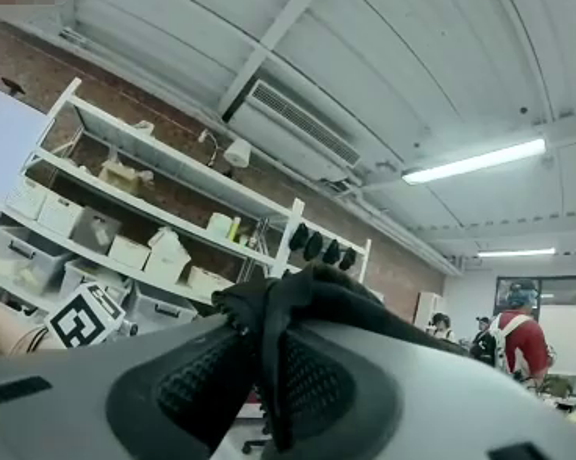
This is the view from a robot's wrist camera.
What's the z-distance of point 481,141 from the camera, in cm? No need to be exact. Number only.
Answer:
183
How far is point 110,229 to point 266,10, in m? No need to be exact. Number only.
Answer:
1.88
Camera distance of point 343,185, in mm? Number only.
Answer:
2904
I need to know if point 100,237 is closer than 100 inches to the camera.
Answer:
yep
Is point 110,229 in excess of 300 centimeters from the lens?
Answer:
nope
